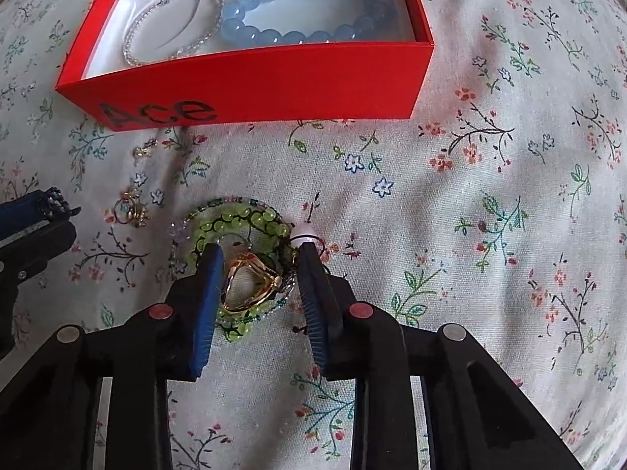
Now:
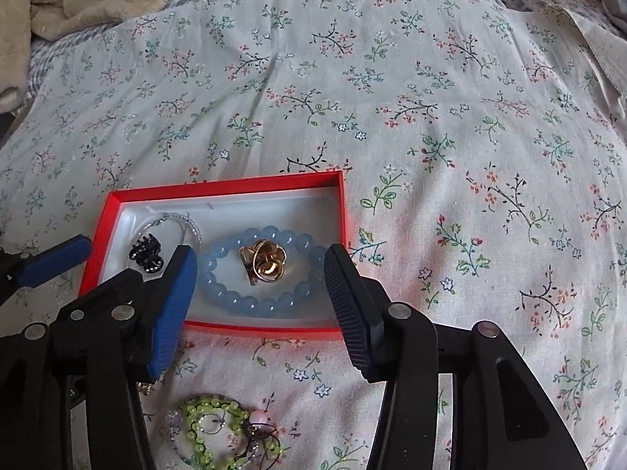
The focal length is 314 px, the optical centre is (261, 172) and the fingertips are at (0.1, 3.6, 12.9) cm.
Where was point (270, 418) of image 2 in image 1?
[316, 230]
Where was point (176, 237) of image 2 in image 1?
[188, 11]
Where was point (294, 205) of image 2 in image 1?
out of view
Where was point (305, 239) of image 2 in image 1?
out of view
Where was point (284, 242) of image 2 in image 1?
out of view
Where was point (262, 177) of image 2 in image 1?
out of view
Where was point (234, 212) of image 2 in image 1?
out of view
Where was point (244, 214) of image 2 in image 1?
out of view
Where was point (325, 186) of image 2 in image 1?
out of view
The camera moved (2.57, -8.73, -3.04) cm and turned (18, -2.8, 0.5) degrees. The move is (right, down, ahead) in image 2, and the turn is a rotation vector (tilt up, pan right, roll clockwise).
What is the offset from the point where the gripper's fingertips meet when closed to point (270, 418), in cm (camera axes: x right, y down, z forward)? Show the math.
In image 1: (316, 230)
Lens distortion: too large to triangulate
Estimated depth ~ 15.4 cm
Right of the camera ~ 0.6 cm
Down from the camera ~ 15.6 cm
From the fingertips = (right, down, depth) - fingertips = (0.6, 15.6, 15.4) - (0.1, 3.6, 12.9) = (0.5, 12.0, 2.5) cm
If I closed now, would that point be between the fingertips? no
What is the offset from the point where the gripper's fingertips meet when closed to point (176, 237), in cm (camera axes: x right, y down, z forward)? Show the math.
In image 1: (188, 11)
Lens distortion: too large to triangulate
Estimated depth ~ 21.4 cm
Right of the camera ~ -6.0 cm
Down from the camera ~ 4.6 cm
From the fingertips = (right, down, depth) - fingertips = (-6.0, 4.6, 21.4) - (0.1, 3.6, 12.9) = (-6.1, 1.0, 8.5) cm
If I closed now, would that point be between the fingertips? no
